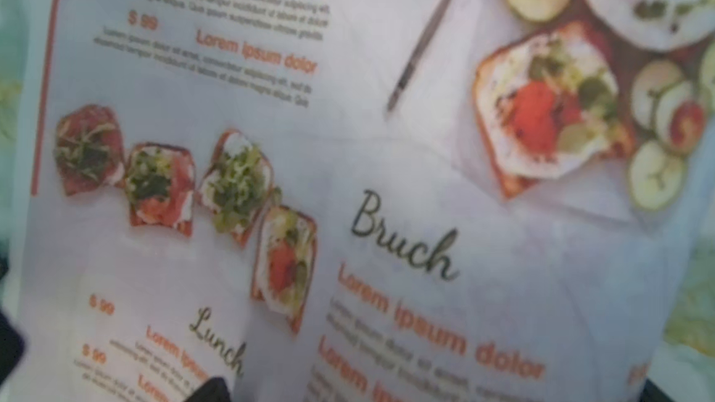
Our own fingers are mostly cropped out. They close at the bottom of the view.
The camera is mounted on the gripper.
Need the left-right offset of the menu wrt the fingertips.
0.004 meters left, approximately.

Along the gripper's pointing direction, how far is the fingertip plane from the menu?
About 0.029 meters along the axis.

